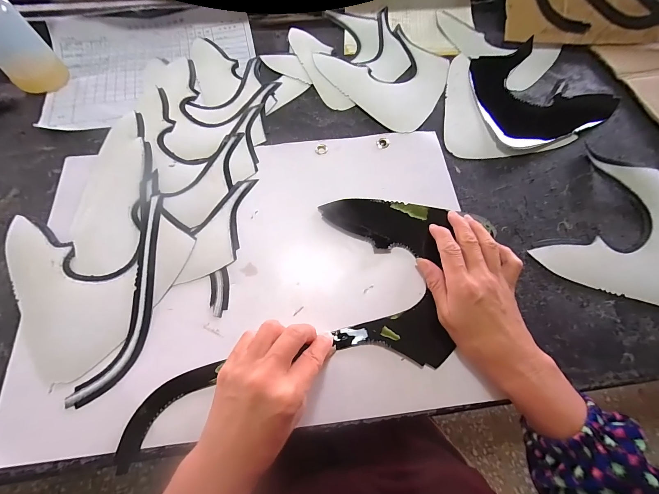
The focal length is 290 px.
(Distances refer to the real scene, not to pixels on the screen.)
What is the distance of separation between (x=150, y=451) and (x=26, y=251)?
24.5 centimetres

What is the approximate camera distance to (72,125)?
379 mm

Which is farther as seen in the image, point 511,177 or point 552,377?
point 511,177

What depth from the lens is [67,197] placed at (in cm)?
33.6

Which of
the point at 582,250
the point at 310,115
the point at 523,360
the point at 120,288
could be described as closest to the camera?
the point at 523,360

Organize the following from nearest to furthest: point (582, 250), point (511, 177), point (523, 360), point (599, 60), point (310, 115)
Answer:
point (523, 360) → point (582, 250) → point (511, 177) → point (310, 115) → point (599, 60)

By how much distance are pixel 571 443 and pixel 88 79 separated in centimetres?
68.9

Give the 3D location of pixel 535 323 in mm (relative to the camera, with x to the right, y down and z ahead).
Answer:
(209, 78, 295)

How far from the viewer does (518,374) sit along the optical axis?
0.24m

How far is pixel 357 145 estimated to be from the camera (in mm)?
376

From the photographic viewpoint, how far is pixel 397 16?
1.578ft

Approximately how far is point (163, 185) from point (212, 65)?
22.2cm

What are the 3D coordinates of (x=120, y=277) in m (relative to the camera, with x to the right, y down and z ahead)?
(-0.213, 0.031, 0.297)

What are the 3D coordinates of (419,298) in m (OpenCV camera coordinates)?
(0.093, 0.053, 0.300)

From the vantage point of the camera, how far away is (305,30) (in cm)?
48.0

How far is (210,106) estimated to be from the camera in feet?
1.31

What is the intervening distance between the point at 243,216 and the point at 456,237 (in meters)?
0.23

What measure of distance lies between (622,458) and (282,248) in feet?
1.06

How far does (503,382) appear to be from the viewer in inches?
9.74

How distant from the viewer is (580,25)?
45.2 cm

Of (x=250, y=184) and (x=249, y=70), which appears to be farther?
(x=249, y=70)

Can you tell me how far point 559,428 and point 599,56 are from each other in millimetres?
540
